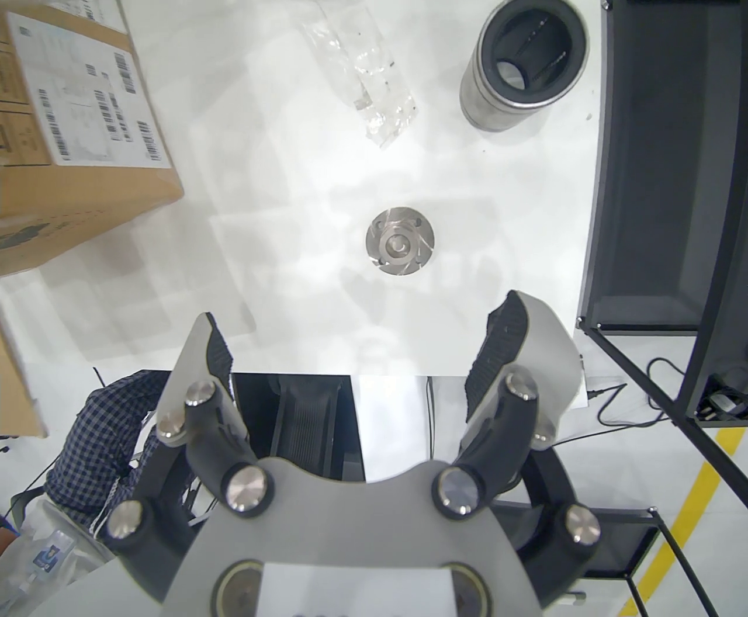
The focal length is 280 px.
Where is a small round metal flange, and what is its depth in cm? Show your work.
Location: (400, 241)
Edges: (375, 216), (425, 265)
Apparent size = √((425 − 375)² + (265 − 216)²) = 70 px
Physical size ≈ 5.8 cm
Depth = focal length × physical size / apparent size = 280 × 5.8 / 70 = 23.2 cm
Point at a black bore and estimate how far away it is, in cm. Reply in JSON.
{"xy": [522, 64], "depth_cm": 16.7}
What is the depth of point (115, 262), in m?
0.311
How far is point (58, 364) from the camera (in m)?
0.410
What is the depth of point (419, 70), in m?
0.187
